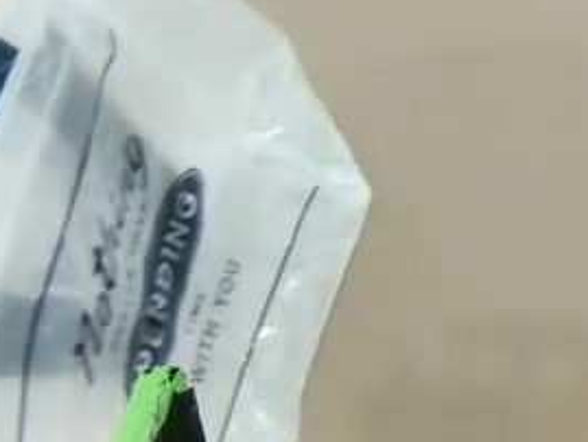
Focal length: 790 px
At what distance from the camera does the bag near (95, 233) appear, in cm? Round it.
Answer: 42 cm.
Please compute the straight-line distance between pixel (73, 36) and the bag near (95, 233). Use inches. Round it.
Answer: 4 in.
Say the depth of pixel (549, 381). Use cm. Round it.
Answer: 47 cm.
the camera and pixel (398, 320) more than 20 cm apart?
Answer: Yes.
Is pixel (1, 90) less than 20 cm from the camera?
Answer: No.
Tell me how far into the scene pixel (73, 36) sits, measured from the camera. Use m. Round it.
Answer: 0.38 m.
